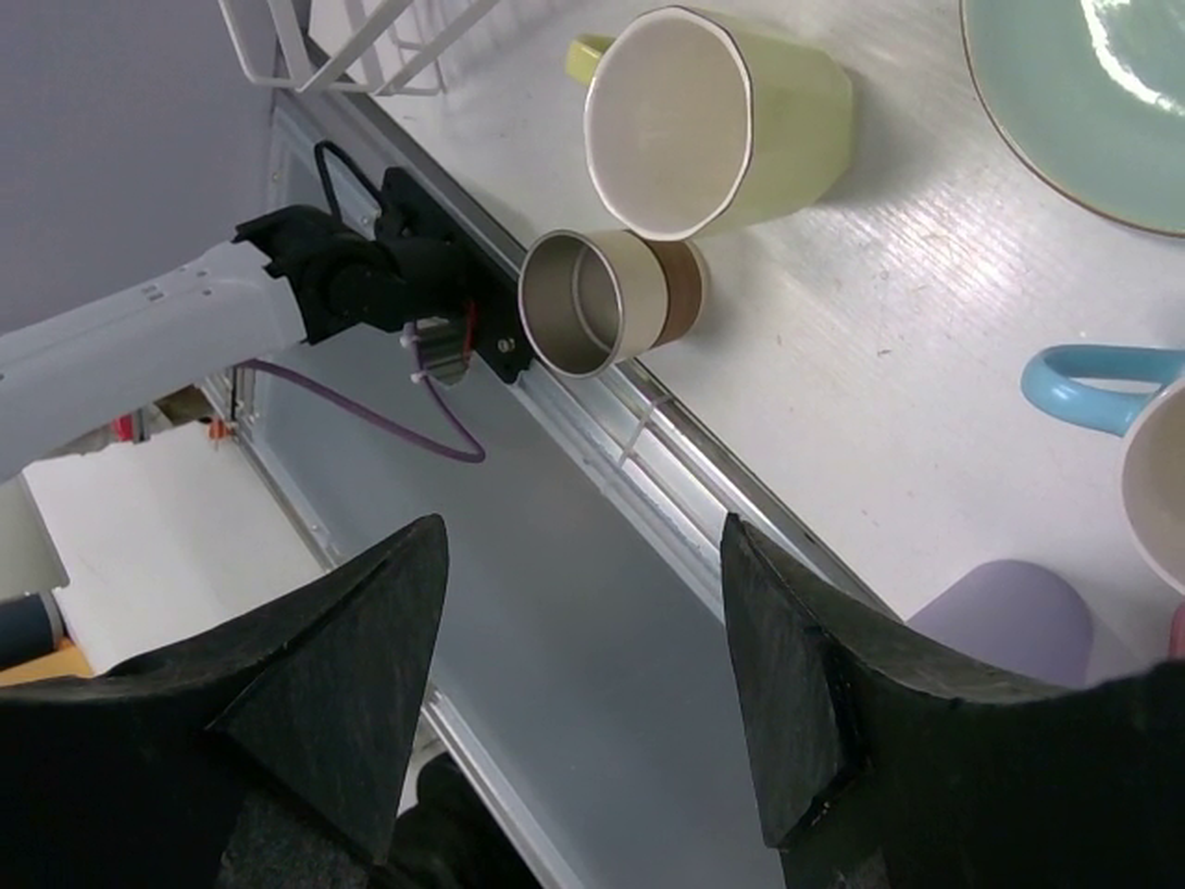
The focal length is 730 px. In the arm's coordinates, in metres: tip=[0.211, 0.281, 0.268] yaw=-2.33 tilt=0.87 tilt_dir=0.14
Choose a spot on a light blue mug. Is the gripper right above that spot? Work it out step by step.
Light blue mug: pixel (1145, 417)
Spot straight below the gripper: (995, 324)
Gap right in the picture ≈ 0.072 m
Gap up in the picture ≈ 0.001 m
Picture right, in the arm's axes = (cos(yaw), sin(yaw)) = (cos(-2.33), sin(-2.33)) = (-0.688, -0.725)
Picture up, in the arm's axes = (-sin(yaw), cos(yaw)) = (0.725, -0.688)
Move = gap right × picture right + gap up × picture up = 0.072 × (-0.688, -0.725) + 0.001 × (0.725, -0.688) = (-0.049, -0.053) m
New position = tip + move = (0.211, 0.281) + (-0.049, -0.053) = (0.162, 0.228) m
Distance to move = √((-0.049)² + (-0.053)²) = 0.072 m
Lined up (within 0.02 m)? 0.072 ≥ 0.02, so no
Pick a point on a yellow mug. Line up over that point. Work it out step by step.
Yellow mug: pixel (717, 121)
Spot straight below the gripper: (995, 324)
Gap right in the picture ≈ -0.121 m
Gap up in the picture ≈ 0.084 m
Picture right, in the arm's axes = (cos(yaw), sin(yaw)) = (cos(-2.33), sin(-2.33)) = (-0.688, -0.725)
Picture up, in the arm's axes = (-sin(yaw), cos(yaw)) = (0.725, -0.688)
Move = gap right × picture right + gap up × picture up = -0.121 × (-0.688, -0.725) + 0.084 × (0.725, -0.688) = (0.144, 0.030) m
New position = tip + move = (0.211, 0.281) + (0.144, 0.030) = (0.355, 0.311) m
Distance to move = √(0.144² + 0.030²) = 0.147 m
Lined up already (within 0.02 m)? 0.147 ≥ 0.02, so no
